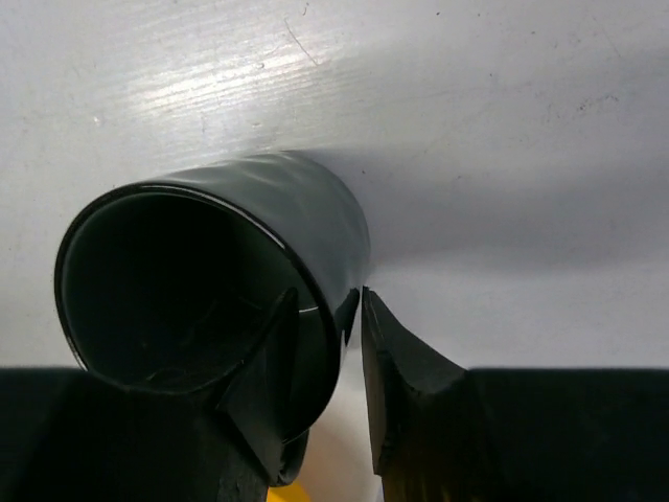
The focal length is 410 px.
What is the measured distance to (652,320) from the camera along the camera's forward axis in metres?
0.179

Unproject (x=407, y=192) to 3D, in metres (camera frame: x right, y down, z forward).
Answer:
(0.028, -0.025, 0.181)

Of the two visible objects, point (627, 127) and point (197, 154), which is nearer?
point (627, 127)

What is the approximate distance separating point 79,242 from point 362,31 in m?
0.127

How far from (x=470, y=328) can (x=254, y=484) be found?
0.450 feet

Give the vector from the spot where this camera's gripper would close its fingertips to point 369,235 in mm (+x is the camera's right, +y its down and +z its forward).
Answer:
(18, -25, 42)

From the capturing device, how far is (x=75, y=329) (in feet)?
0.409

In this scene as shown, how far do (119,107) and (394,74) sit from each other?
5.13 inches

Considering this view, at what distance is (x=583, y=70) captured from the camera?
15.2 centimetres

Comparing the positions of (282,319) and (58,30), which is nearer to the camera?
(282,319)

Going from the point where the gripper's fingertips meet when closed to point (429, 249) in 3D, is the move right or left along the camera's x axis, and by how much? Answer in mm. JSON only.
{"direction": "right", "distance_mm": 45}

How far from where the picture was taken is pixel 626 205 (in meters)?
0.165

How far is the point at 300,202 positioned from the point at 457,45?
3.55 inches

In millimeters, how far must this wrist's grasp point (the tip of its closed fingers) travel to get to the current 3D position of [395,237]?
55

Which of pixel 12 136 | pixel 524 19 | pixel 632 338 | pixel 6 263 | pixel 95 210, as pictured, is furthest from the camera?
pixel 6 263

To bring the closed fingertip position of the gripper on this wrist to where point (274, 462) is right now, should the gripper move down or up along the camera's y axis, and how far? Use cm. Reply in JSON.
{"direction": "down", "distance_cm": 3.9}

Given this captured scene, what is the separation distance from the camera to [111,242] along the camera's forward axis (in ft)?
0.425

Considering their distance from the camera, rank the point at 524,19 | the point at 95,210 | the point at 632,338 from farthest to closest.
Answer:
1. the point at 632,338
2. the point at 524,19
3. the point at 95,210

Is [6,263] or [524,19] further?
[6,263]

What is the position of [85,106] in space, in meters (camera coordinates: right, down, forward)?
(-0.125, -0.069, 0.197)

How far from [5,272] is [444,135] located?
265 mm

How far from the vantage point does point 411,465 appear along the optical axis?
6.0 centimetres

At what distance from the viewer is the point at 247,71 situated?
0.580ft

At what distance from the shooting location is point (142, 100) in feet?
0.625

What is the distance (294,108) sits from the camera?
0.585 feet

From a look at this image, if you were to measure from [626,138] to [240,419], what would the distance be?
0.169 metres

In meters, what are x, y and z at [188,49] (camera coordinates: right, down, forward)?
(-0.067, -0.087, 0.178)
